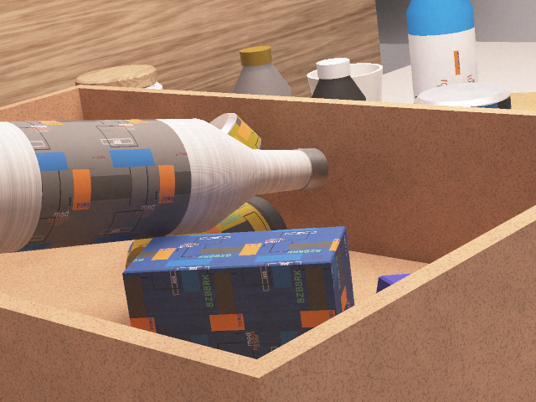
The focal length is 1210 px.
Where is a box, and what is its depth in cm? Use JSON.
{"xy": [240, 286], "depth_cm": 69.7}
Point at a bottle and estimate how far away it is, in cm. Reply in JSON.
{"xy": [132, 179], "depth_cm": 71.9}
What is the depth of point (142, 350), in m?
0.495
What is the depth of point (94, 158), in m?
0.703
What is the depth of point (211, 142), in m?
0.772
